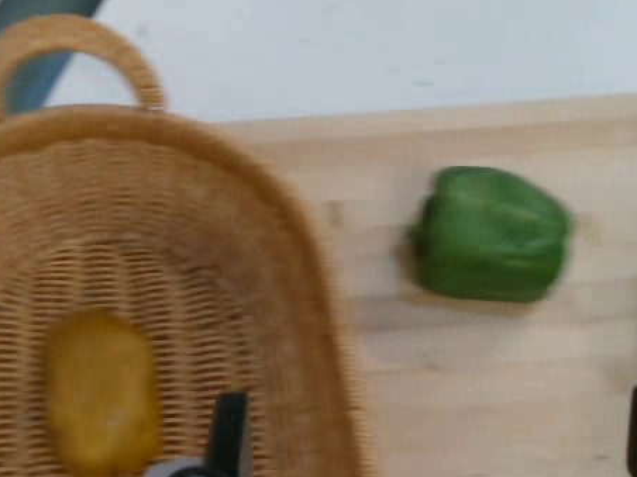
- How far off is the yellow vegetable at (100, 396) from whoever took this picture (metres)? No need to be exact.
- Roughly 0.42 metres.
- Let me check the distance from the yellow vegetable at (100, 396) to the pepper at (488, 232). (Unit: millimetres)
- Roughly 220 millimetres.
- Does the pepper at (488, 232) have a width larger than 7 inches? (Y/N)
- N.
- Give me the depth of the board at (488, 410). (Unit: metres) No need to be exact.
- Roughly 0.48 metres.
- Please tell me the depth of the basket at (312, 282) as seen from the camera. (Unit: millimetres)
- Roughly 446 millimetres.
